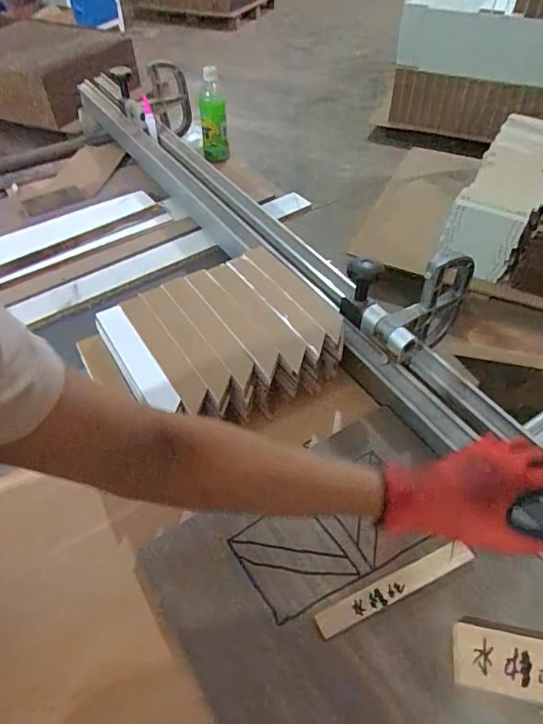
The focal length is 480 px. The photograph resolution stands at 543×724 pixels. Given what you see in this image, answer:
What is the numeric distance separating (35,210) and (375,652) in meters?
1.064

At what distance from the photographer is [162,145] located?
1.062m

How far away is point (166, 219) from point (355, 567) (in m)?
0.796

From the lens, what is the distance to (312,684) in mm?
443

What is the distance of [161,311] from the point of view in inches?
27.18

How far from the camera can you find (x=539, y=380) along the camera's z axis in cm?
127.8

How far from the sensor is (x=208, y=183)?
0.969m

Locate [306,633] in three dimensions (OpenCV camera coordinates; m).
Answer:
(0.034, 0.263, 0.465)

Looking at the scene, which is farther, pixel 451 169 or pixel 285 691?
pixel 451 169

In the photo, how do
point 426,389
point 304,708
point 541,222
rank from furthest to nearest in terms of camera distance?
1. point 541,222
2. point 426,389
3. point 304,708

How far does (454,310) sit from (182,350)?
1.326 feet

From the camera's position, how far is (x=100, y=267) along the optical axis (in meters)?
0.925

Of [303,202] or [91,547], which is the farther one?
[303,202]

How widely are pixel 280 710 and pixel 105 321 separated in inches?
20.01

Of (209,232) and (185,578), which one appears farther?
(209,232)

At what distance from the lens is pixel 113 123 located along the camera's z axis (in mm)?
1178

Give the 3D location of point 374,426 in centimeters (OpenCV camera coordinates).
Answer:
(13.5, 8.5, 63.1)

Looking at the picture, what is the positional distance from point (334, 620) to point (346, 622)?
0.012 metres

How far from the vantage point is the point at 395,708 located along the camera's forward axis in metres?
0.427

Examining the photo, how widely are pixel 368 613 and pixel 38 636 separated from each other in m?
0.327

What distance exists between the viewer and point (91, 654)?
0.468 metres

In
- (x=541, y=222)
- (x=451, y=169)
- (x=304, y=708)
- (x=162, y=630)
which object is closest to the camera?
(x=304, y=708)

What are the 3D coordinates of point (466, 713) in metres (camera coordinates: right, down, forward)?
(0.171, 0.307, 0.419)
